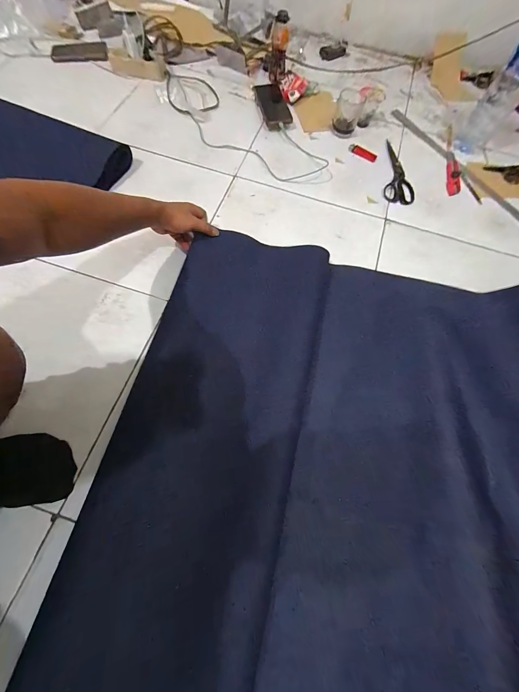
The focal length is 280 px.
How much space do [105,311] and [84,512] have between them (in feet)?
1.16

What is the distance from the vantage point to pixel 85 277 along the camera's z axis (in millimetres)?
582

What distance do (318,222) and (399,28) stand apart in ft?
3.15

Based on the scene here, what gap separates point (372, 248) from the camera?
64.3 cm

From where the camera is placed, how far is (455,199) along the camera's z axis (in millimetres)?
716

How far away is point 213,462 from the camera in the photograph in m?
0.44

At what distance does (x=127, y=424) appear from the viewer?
1.457 feet

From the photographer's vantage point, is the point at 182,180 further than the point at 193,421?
Yes

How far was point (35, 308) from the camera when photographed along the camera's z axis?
0.54 metres

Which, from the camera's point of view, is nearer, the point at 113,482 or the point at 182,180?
the point at 113,482

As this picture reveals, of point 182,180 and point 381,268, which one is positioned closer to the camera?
point 381,268

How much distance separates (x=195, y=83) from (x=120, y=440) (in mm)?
1041

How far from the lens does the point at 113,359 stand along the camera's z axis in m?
0.52

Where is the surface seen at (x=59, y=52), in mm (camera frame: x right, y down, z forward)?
(-632, -927, 872)

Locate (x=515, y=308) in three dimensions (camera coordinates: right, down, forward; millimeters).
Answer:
(503, -73, 543)

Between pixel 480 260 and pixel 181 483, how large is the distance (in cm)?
80.7

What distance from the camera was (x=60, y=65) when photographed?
0.87 m

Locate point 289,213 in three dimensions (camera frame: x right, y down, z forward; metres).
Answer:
(0.073, -0.324, 0.677)

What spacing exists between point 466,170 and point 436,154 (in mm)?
95

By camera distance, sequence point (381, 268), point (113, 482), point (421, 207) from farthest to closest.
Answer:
1. point (421, 207)
2. point (381, 268)
3. point (113, 482)

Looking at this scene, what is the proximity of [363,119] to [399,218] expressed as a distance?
14.48 inches

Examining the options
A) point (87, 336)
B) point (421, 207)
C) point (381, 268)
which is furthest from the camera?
point (421, 207)

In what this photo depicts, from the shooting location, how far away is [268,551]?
402 millimetres
